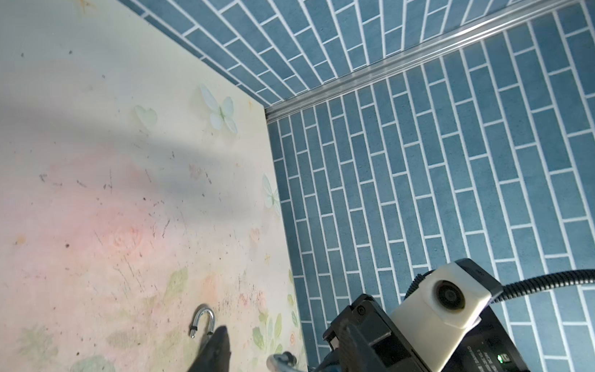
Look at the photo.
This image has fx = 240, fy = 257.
### What's the distance to the point at column 466, row 147 from the camera position?
The camera sees the point at column 466, row 147 at a depth of 23.1 inches.

### The point at column 266, row 94: more than 40 inches from the lens or not? True or false?
False

### i need the depth for the point at column 290, row 303
In camera coordinates, the point at column 290, row 303 has a depth of 24.1 inches.

### I need to know which of the point at column 297, row 85 and the point at column 52, row 364 is farther from the camera.
Of the two, the point at column 297, row 85 and the point at column 52, row 364, the farther is the point at column 297, row 85.

### The point at column 13, row 5 is less than 19 inches from camera, true? True or false?
True

